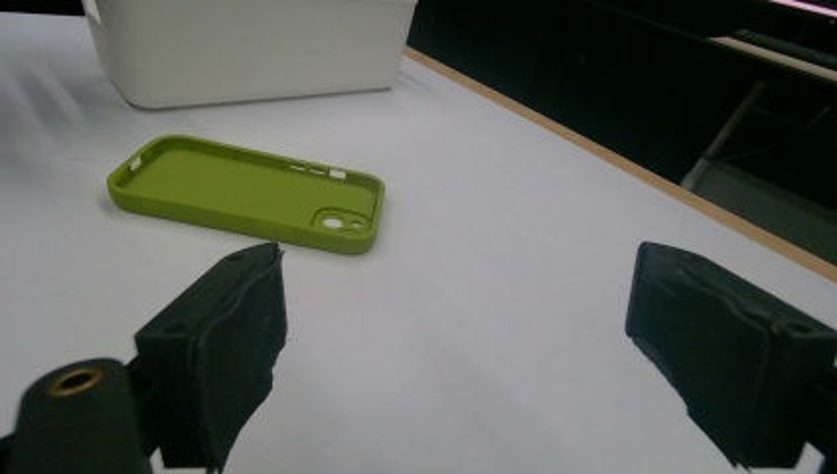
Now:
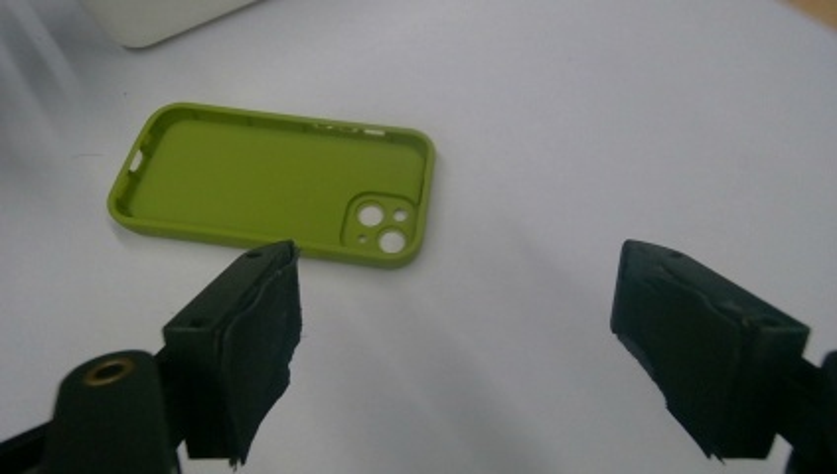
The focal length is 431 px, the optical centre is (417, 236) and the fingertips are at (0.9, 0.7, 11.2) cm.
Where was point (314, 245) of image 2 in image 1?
[287, 224]
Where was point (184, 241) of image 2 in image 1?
[170, 220]
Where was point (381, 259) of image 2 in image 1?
[343, 240]
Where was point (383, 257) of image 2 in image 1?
[345, 236]
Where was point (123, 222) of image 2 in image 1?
[119, 195]
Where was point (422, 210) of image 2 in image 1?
[374, 221]
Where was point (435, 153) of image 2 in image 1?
[385, 190]
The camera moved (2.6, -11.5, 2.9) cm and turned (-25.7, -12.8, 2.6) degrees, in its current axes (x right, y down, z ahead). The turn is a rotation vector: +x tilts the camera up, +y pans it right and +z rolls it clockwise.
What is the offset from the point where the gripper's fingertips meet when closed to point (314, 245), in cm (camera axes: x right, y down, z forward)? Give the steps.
In image 1: (287, 224)
Lens distortion: small
Corrected for the turn = (287, 224) rotated by (25.7, 12.8, -2.6) degrees = (374, 23)
Disparity in y = 23 − 245 = -222 px
Pixels from centre = 23 − 236 = -213 px
Depth = (focal length × move down − pixels from centre × move ahead) / disparity = (431 × (-11.5) − (-213) × 2.9) / (-222) = (-4956.5 − (-617.7)) / (-222) = -4338.8 / (-222) = 19.5 cm
Right of the camera = (x − centre x) × depth / focal length = (314 − 417) × 19.5 / 431 = -4.7 cm
Down from the camera = (y − centre y) × depth / focal length = (245 − 236) × 19.5 / 431 = 0.4 cm
From the fingertips = (right, down, depth) − fingertips = (-4.7, 0.4, 19.5) − (0.9, 0.7, 11.2) = (-5.6, -0.3, 8.3) cm
Would closing now pinch that exact spot? no
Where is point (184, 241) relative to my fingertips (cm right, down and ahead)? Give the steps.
In image 1: (170, 220)
Lens distortion: small
Corrected for the turn = (170, 220) rotated by (25.7, 12.8, -2.6) degrees = (261, 31)
Disparity in y = 31 − 241 = -210 px
Pixels from centre = 31 − 236 = -205 px
Depth = (focal length × move down − pixels from centre × move ahead) / disparity = (431 × (-11.5) − (-205) × 2.9) / (-210) = (-4956.5 − (-594.5)) / (-210) = -4362 / (-210) = 20.8 cm
Right of the camera = (x − centre x) × depth / focal length = (184 − 417) × 20.8 / 431 = -11.2 cm
Down from the camera = (y − centre y) × depth / focal length = (241 − 236) × 20.8 / 431 = 0.2 cm
From the fingertips = (right, down, depth) − fingertips = (-11.2, 0.2, 20.8) − (0.9, 0.7, 11.2) = (-12.1, -0.5, 9.6) cm
Would closing now pinch that exact spot? no
